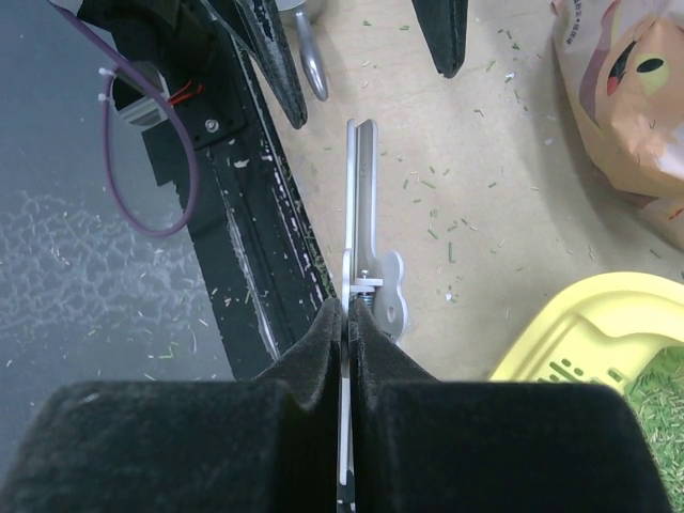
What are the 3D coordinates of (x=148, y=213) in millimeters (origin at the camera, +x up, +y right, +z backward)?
(52, -214, -444)

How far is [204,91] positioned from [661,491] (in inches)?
19.20

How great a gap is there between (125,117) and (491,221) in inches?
15.85

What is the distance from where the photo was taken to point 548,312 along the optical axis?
286 millimetres

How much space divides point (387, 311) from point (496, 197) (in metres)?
0.27

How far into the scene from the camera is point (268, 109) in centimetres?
43.2

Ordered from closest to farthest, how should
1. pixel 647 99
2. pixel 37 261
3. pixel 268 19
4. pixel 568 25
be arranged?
pixel 268 19, pixel 647 99, pixel 568 25, pixel 37 261

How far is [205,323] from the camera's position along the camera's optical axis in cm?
41.9

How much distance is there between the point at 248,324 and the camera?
0.41 meters

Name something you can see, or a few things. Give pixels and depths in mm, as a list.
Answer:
- flat metal clip (360, 192): 154 mm

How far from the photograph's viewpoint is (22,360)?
1.513 ft

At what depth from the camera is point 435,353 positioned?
37.9 centimetres

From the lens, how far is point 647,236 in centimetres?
35.0

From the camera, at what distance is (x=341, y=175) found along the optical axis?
411 mm

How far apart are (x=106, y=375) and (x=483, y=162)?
43.7cm

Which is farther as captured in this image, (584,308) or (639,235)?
(639,235)

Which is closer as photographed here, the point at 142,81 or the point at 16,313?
the point at 142,81

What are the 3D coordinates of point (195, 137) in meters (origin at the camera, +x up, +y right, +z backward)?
(0.131, -0.162, -0.438)
